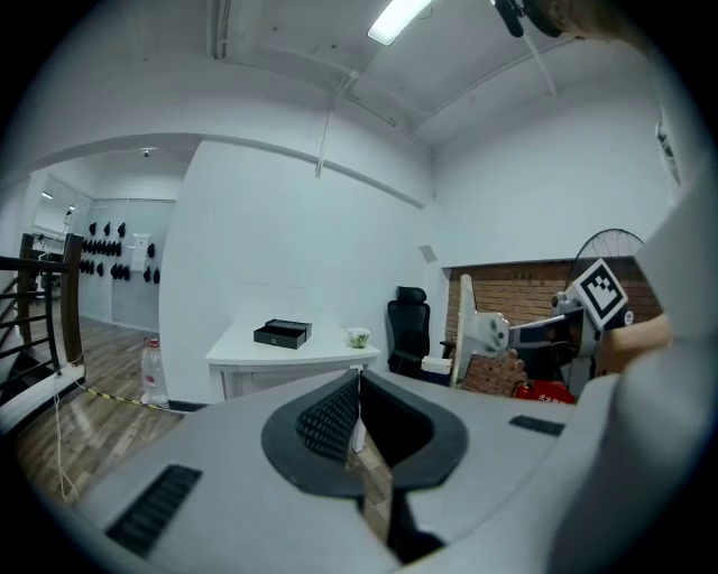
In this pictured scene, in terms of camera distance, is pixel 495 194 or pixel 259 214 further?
pixel 495 194

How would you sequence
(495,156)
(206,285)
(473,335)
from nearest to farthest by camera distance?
1. (473,335)
2. (206,285)
3. (495,156)

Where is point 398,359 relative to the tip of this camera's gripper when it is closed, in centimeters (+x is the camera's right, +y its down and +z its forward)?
(35.5, 61.8, 136.5)

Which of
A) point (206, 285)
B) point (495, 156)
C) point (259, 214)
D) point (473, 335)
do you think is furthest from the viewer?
point (495, 156)

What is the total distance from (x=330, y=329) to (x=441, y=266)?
4.533 ft

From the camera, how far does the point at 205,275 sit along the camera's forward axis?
92.4 centimetres

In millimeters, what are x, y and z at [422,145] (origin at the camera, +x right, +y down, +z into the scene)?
(853, -1930, 1828)

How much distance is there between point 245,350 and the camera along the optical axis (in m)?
0.649

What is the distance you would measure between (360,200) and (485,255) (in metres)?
1.311

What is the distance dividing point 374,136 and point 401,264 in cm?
146.2

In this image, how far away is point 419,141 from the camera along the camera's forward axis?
1.799 metres

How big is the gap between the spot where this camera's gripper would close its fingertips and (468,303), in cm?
19.3

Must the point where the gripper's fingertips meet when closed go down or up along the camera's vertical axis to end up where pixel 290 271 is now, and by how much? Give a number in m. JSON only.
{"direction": "up", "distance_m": 0.166}

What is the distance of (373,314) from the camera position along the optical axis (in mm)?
1562

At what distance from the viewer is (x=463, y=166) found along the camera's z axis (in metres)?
1.579

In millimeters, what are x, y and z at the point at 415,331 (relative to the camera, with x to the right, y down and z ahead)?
(548, 436, 1582)

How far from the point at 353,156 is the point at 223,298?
1.648m

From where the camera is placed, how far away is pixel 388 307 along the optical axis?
60.88 inches

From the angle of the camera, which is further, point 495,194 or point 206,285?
point 495,194

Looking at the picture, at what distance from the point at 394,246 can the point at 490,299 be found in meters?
1.119

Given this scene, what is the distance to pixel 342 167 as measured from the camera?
4.436ft

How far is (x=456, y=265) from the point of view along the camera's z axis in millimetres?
1656

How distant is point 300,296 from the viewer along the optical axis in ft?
4.090

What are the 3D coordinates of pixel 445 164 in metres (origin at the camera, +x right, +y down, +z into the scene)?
(1.119, -1.594, 1.775)

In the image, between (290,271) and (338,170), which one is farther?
(338,170)

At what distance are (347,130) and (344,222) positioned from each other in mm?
1014

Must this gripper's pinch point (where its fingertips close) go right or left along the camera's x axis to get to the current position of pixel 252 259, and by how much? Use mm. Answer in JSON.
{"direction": "left", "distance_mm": 763}
